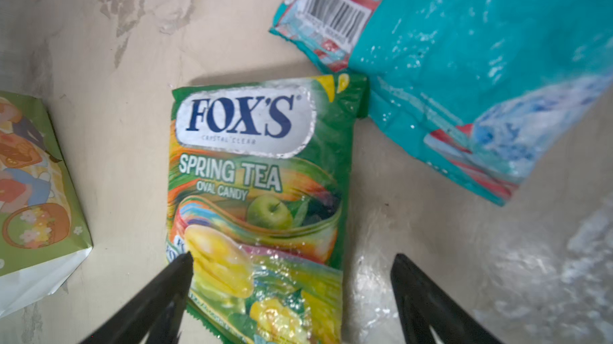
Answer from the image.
Measuring distance in pixels from the image's bottom edge, which of the barcode or the Spring Tea packet @ (260,140) is farther?
=> the barcode
Viewing this photo on a small screen that starts at the top and scrolls down, which of the barcode or the Spring Tea packet @ (260,140) comes into view first?
=> the barcode
